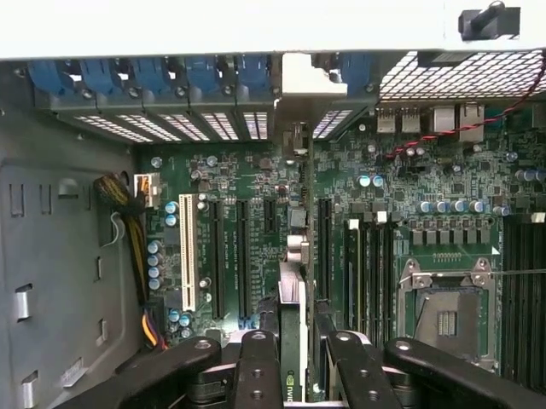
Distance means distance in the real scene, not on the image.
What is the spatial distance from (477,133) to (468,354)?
0.17 m

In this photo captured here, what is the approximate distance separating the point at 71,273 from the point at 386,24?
0.18m

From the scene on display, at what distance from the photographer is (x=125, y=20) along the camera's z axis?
0.334ft

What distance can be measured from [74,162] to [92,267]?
6.1cm

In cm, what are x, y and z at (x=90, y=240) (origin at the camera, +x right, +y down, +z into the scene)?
(-10.4, 1.8, 19.0)

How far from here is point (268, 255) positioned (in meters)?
0.26

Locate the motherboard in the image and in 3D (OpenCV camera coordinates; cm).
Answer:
(410,170), at (10.0, -2.7, 24.1)

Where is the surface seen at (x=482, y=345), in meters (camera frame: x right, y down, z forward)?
(0.164, 0.107, 0.260)

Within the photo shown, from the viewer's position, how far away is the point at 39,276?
0.15 m

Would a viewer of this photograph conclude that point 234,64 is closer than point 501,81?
Yes

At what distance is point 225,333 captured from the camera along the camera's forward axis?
0.838 feet

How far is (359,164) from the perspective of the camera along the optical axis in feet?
0.83

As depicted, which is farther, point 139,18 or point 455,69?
point 455,69

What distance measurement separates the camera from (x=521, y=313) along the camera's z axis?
0.843 feet

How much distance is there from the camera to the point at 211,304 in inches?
10.02

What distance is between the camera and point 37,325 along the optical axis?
0.479 ft

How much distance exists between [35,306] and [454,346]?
0.28 metres

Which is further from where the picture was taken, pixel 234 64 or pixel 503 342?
pixel 503 342
